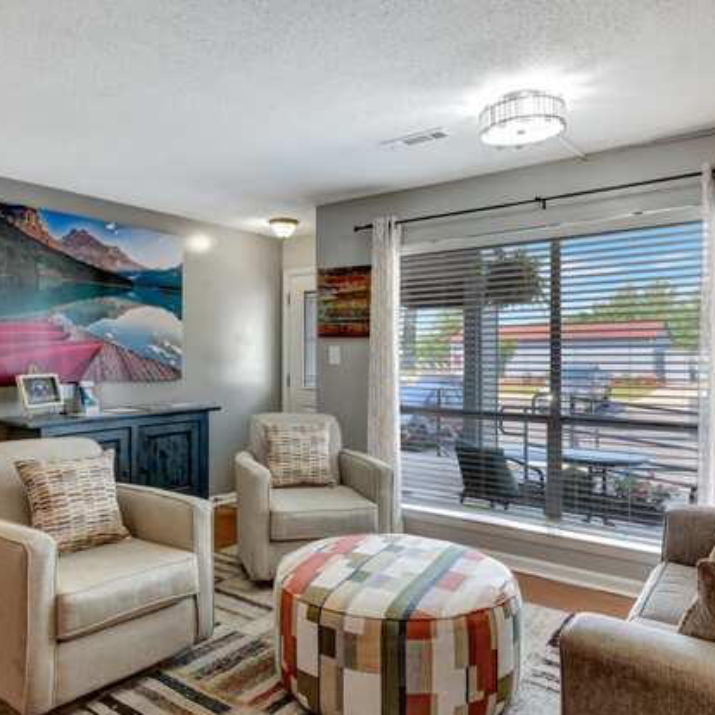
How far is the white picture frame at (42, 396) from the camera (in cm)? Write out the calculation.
Endpoints: (18, 393), (62, 393)
True size ≈ 26.7 cm
Size in pixels = 62 - 18 = 44 px
Focal length ≈ 620 px
Distance = focal length × true size / size in pixels = 620 × 26.7 / 44 = 376.2 cm
